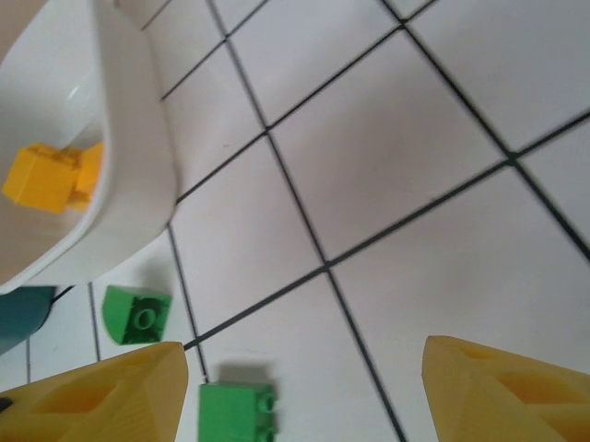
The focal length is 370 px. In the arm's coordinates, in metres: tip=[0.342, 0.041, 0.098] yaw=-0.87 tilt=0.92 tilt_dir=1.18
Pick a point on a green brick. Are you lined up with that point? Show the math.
Green brick: pixel (236, 413)
Going straight down, the gripper lands at: (402, 351)
Error right in the picture ≈ -0.084 m
Error up in the picture ≈ -0.030 m
Picture right, in the arm's axes = (cos(yaw), sin(yaw)) = (cos(-0.87), sin(-0.87)) = (0.645, -0.764)
Picture up, in the arm's axes = (-sin(yaw), cos(yaw)) = (0.764, 0.645)
Move = error right * picture right + error up * picture up = -0.084 * (0.645, -0.764) + (-0.030) * (0.764, 0.645) = (-0.077, 0.045) m
Goal = tip + move = (0.342, 0.041) + (-0.077, 0.045) = (0.265, 0.086) m
Distance to move = sqrt((-0.077)^2 + 0.045^2) = 0.089 m
Lined up (within 0.02 m)? 0.089 >= 0.02, so no
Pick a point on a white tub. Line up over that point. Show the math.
White tub: pixel (76, 73)
Going straight down, the gripper lands at: (402, 351)
Error right in the picture ≈ -0.289 m
Error up in the picture ≈ 0.266 m
Picture right, in the arm's axes = (cos(yaw), sin(yaw)) = (cos(-0.87), sin(-0.87)) = (0.645, -0.764)
Picture up, in the arm's axes = (-sin(yaw), cos(yaw)) = (0.764, 0.645)
Move = error right * picture right + error up * picture up = -0.289 * (0.645, -0.764) + 0.266 * (0.764, 0.645) = (0.017, 0.392) m
Goal = tip + move = (0.342, 0.041) + (0.017, 0.392) = (0.359, 0.433) m
Distance to move = sqrt(0.017^2 + 0.392^2) = 0.392 m
Lined up to begin with (within 0.02 m)? 0.392 >= 0.02, so no
